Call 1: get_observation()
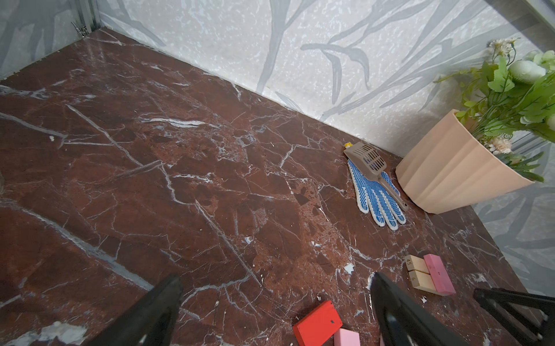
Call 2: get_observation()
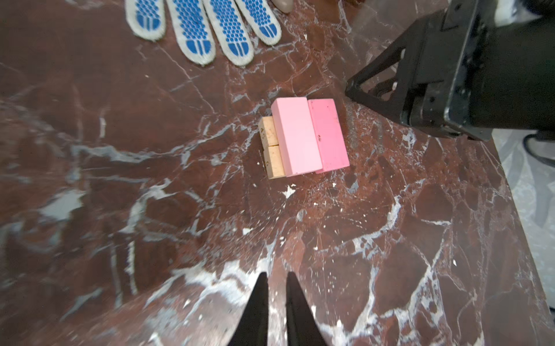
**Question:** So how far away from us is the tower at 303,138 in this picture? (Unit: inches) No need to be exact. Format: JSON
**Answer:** {"value_in": 6}

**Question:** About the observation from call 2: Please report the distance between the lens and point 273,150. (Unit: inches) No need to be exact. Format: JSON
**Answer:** {"value_in": 7}

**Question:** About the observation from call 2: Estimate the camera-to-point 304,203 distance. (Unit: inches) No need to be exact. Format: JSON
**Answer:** {"value_in": 7}

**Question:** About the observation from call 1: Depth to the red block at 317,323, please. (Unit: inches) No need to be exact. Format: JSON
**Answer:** {"value_in": 9}

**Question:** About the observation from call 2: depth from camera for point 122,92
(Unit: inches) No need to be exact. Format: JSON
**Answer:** {"value_in": 6}

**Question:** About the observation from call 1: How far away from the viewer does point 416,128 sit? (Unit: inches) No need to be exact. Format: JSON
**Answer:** {"value_in": 24}

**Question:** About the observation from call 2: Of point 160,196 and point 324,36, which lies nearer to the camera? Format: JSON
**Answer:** {"value": "point 160,196"}

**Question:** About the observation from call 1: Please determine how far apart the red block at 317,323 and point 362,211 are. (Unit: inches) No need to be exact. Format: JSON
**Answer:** {"value_in": 9}

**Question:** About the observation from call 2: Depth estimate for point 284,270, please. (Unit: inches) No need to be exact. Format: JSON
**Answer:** {"value_in": 7}

